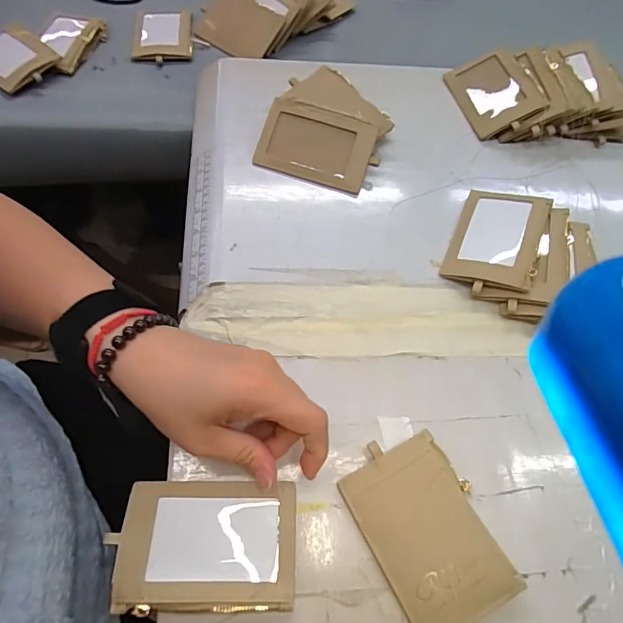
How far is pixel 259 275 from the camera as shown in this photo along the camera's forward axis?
1.257 ft

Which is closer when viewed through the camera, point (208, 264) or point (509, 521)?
point (509, 521)

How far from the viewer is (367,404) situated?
338 mm

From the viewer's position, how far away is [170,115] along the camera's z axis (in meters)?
0.51

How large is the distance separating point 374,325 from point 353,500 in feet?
0.45

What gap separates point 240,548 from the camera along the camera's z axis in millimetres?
281

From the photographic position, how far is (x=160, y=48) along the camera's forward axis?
551 mm

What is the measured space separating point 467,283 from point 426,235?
0.06m

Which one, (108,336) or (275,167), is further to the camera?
(275,167)

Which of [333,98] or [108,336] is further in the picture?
[333,98]

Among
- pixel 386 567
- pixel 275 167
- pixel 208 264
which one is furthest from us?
pixel 275 167

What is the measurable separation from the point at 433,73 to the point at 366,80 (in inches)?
3.62

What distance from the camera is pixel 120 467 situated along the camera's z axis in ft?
1.31

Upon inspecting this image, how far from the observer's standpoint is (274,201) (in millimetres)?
427

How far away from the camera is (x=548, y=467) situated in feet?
1.04

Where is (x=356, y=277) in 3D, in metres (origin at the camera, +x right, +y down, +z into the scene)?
(0.040, -0.030, 0.392)

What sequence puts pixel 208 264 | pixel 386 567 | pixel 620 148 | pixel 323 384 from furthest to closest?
pixel 620 148 → pixel 208 264 → pixel 323 384 → pixel 386 567

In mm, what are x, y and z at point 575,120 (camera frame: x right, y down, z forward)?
(290, -210, 484)

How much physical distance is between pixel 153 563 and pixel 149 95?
19.16 inches

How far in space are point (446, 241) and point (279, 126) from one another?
0.20 meters

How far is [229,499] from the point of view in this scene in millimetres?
298

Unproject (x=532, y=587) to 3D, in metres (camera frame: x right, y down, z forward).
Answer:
(0.142, 0.177, 0.284)

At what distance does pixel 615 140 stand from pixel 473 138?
17.0cm
